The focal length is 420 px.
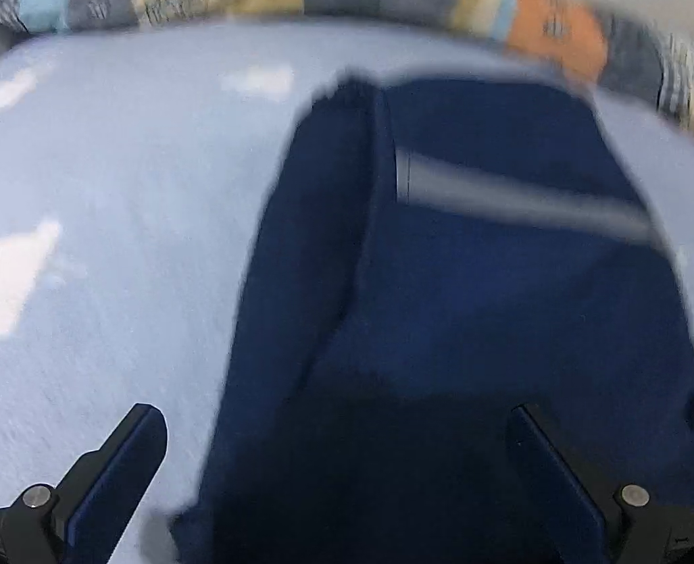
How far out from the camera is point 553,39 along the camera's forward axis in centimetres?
48.6

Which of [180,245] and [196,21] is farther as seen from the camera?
[196,21]

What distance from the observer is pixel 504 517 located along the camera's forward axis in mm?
129

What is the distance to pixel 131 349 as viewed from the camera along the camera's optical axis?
0.188 metres

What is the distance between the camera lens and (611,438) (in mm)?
145

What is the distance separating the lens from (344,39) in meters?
0.481

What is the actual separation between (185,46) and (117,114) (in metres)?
0.182

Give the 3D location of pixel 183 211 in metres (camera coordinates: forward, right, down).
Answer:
(0.253, -0.106, -0.046)

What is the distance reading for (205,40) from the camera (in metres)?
0.459

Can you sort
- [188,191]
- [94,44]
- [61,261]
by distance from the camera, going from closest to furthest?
[61,261] < [188,191] < [94,44]

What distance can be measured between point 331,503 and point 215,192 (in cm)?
21.1

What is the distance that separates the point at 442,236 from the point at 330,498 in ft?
0.383

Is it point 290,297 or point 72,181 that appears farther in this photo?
point 72,181

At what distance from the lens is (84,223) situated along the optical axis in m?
0.239

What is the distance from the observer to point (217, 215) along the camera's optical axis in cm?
25.3

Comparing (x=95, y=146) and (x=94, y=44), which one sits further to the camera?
(x=94, y=44)

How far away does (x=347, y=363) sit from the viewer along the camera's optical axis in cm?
14.9

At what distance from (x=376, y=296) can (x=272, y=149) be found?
0.188 meters

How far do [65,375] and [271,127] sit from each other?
24.4 centimetres

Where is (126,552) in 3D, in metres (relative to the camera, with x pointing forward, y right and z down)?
(0.127, -0.091, 0.111)

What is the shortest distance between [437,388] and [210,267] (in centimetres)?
14.4

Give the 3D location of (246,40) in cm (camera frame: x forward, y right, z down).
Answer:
(46.0, -12.7, -31.1)

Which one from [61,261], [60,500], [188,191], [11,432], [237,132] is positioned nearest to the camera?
[60,500]
